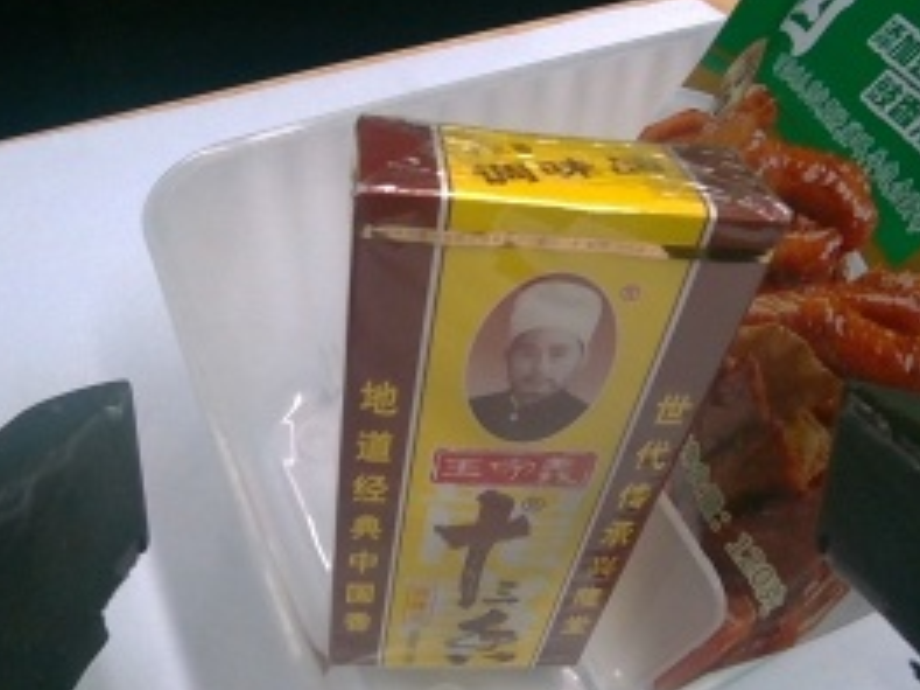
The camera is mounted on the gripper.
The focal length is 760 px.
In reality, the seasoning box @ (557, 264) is 5.7 centimetres wide.
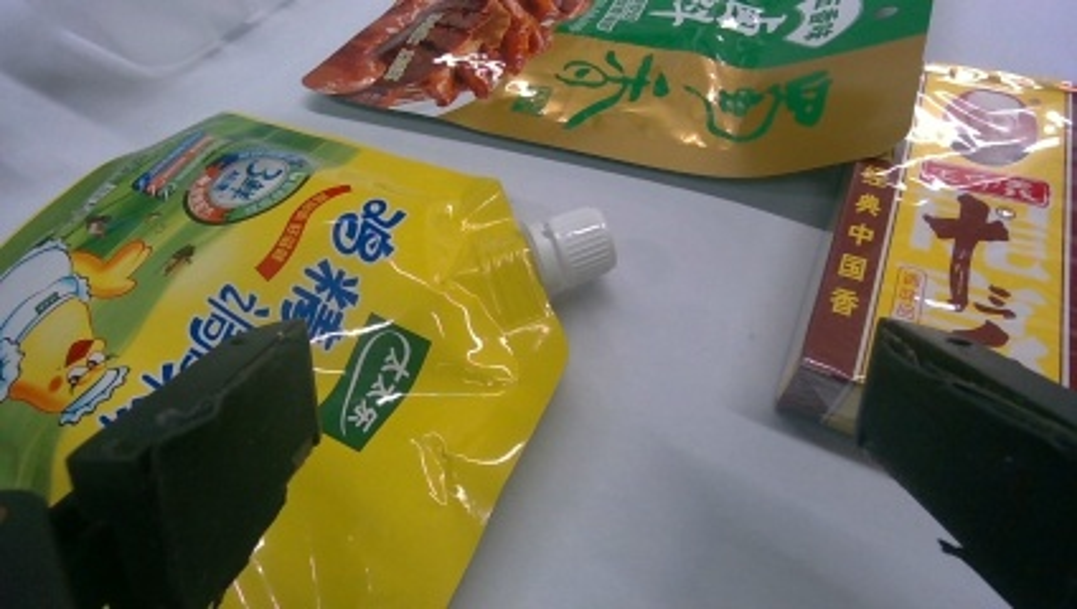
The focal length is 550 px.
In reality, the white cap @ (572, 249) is 2.1 centimetres wide.
